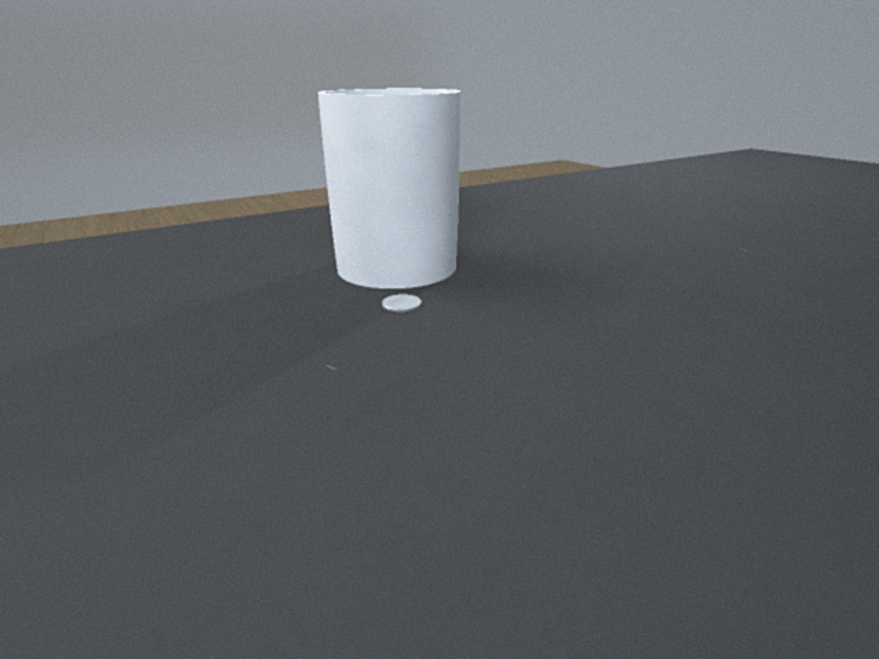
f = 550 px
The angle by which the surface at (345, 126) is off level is 90°.
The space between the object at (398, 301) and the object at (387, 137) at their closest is 16 millimetres.
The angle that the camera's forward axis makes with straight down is 64°.
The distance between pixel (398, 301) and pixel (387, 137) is 98 millimetres.
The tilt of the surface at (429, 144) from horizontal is 90°.
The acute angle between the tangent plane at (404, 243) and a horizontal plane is 88°.
